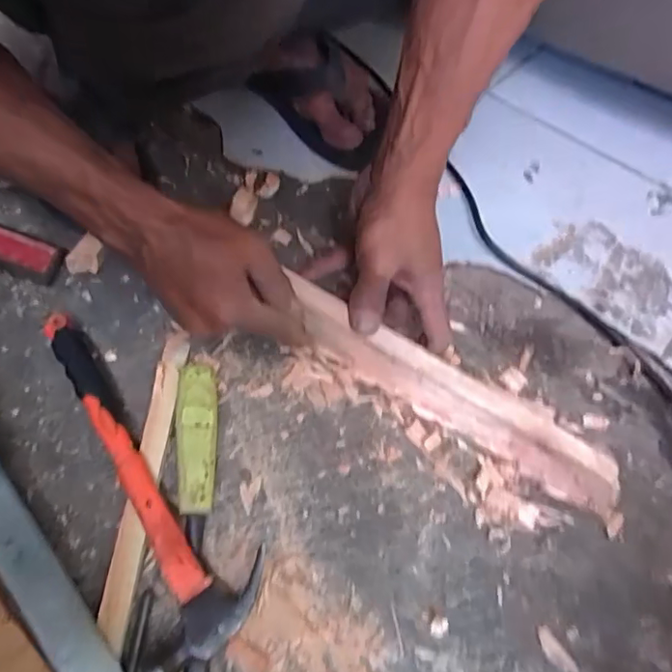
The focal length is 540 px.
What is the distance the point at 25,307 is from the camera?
0.422 metres

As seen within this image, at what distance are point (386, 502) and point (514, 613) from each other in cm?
10.6

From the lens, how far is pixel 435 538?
39.2cm

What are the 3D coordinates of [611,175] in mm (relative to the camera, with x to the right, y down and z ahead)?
(279, -164, 629)

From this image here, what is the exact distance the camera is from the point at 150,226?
1.118 feet

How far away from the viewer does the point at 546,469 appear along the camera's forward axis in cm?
41.3

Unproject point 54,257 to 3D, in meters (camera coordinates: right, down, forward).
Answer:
(-0.250, -0.069, 0.450)

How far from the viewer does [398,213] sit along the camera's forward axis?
38.6cm

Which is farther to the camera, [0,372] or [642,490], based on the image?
[642,490]

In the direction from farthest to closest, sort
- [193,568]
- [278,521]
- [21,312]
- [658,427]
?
1. [658,427]
2. [21,312]
3. [278,521]
4. [193,568]

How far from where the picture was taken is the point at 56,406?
382mm

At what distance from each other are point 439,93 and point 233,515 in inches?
12.26

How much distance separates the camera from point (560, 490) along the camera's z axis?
1.368 ft

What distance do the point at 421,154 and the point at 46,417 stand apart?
0.326m

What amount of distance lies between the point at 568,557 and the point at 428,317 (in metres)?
0.196

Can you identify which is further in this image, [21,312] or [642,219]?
[642,219]

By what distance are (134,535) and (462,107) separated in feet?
1.149

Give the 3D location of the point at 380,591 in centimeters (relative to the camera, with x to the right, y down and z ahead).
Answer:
(2.8, 17.2, 36.3)

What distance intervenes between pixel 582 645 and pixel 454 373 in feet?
0.637

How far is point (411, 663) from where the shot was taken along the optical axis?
1.126 feet

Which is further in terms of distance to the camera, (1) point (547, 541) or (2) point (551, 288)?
(2) point (551, 288)

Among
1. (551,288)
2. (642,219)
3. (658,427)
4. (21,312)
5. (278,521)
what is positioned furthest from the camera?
(642,219)

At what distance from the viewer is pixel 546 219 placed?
588 mm
